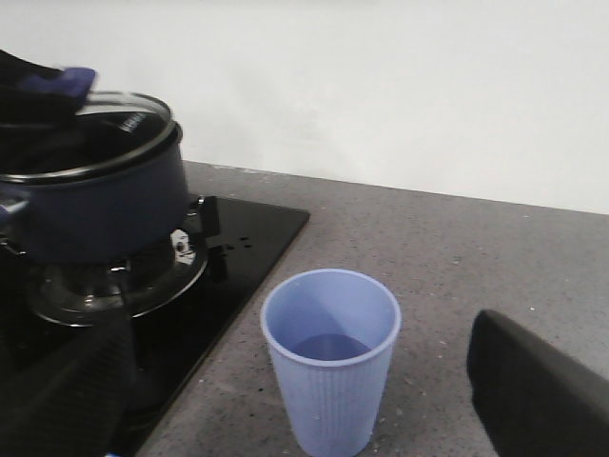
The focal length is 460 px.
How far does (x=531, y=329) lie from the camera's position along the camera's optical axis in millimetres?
404

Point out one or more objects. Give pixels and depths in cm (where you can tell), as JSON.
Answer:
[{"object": "pot", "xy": [95, 205], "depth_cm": 37.1}, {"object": "cup", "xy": [330, 356]}]

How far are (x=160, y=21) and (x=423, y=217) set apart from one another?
1.418 feet

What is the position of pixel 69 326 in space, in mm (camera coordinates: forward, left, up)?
(415, 210, -95)

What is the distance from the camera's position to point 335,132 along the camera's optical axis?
24.50 inches

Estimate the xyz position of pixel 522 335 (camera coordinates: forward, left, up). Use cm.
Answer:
(9.0, -4.1, -2.2)

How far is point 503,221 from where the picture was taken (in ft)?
1.80

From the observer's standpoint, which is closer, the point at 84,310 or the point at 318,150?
the point at 84,310

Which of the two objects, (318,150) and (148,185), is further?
(318,150)

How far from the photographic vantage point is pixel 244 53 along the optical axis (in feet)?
2.00

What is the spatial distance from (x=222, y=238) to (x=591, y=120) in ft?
1.40

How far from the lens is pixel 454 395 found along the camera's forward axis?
13.82 inches

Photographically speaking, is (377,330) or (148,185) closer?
(377,330)

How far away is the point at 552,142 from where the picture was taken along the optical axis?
0.53 metres

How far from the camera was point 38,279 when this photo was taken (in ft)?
1.53

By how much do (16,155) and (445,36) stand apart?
434 mm

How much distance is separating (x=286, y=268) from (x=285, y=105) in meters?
0.24

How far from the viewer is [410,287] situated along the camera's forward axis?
1.510 feet
